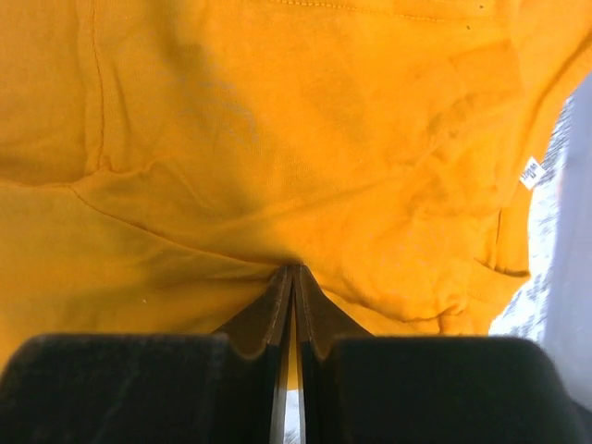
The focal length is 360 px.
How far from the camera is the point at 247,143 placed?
13.1cm

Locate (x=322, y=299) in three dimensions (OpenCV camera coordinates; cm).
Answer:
(0.7, 2.1, 10.3)

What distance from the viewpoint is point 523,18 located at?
173 millimetres

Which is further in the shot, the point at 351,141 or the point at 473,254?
the point at 473,254

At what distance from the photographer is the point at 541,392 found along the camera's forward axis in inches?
1.21

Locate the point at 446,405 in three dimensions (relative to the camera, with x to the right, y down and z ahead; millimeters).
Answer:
(12, 15, 30)

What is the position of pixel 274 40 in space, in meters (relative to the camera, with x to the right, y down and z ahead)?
(-0.008, -0.067, 0.129)

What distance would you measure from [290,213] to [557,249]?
0.728 ft

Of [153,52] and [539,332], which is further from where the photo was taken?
[539,332]

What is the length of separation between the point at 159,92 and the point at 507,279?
7.96 inches

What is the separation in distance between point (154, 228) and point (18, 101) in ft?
0.178

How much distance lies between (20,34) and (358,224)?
0.130 meters

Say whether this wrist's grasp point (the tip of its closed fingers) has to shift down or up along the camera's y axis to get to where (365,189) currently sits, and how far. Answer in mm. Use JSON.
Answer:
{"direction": "up", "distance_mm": 35}

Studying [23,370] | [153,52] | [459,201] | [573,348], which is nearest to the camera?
[23,370]

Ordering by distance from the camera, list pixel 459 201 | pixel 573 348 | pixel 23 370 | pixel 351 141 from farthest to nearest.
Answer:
pixel 573 348 → pixel 459 201 → pixel 351 141 → pixel 23 370

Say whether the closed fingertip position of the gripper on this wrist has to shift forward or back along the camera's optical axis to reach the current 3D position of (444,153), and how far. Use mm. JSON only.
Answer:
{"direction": "forward", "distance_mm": 19}

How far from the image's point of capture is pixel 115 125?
118 mm

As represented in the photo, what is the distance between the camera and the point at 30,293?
0.382ft

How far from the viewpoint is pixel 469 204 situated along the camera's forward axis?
178 mm

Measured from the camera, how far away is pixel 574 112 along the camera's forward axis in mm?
220

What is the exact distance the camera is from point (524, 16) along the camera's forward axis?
17.3cm

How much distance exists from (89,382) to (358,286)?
0.456 ft

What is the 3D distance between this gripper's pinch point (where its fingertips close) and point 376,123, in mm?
71

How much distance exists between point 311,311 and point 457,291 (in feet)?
0.416

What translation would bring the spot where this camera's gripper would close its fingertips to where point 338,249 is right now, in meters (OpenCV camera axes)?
(0.019, -0.009, 0.005)

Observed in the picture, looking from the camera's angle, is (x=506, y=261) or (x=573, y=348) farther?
(x=573, y=348)

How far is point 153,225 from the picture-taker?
12.6 cm
